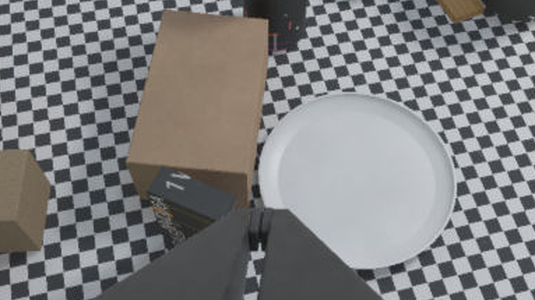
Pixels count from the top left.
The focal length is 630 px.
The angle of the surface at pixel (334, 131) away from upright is 90°.
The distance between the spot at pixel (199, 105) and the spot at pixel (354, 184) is 13.1cm.
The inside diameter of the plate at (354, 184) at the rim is 14.6cm.
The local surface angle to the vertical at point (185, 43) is 90°.
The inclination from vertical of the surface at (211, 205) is 90°.
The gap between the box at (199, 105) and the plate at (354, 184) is 0.4cm.
